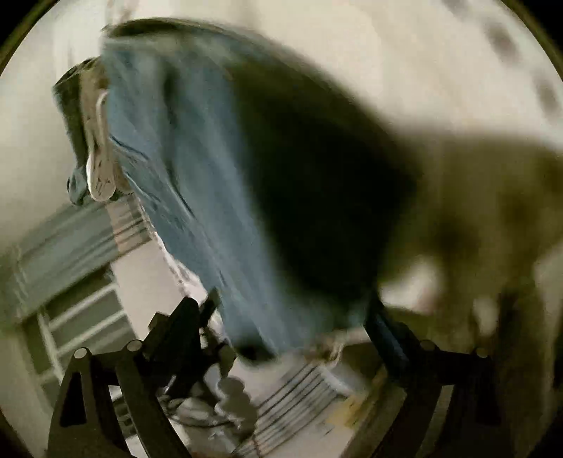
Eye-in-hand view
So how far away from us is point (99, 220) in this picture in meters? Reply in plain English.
I'd say 1.45 meters.
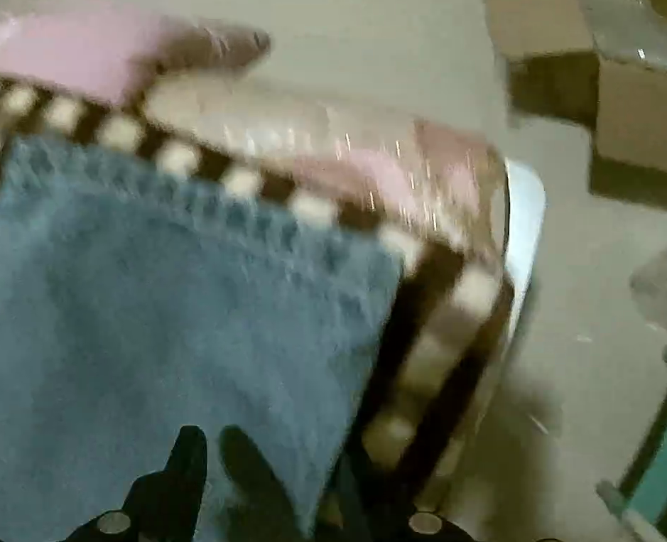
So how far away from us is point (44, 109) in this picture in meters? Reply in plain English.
I'd say 0.16 meters.
